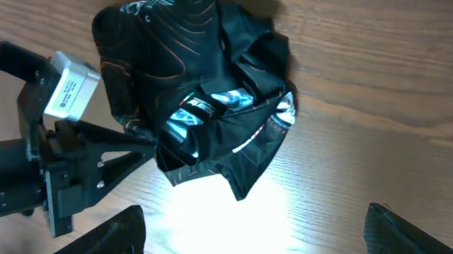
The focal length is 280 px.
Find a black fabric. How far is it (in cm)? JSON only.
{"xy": [187, 49], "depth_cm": 28.2}
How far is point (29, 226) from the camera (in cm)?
44.4
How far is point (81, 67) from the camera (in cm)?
20.7
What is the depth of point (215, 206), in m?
0.38
